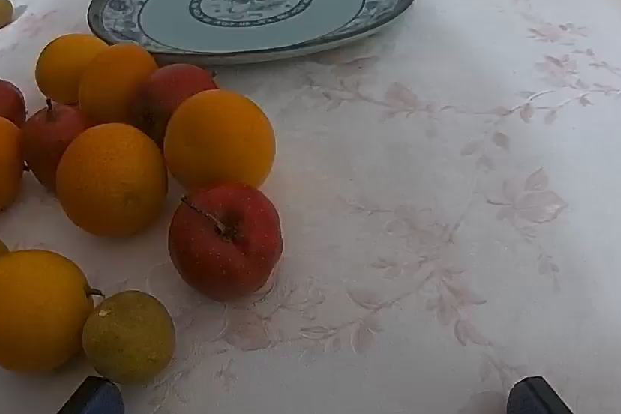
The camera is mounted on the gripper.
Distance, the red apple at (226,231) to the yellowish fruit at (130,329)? Roughly 3 centimetres.
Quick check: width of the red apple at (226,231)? It measures about 3 centimetres.
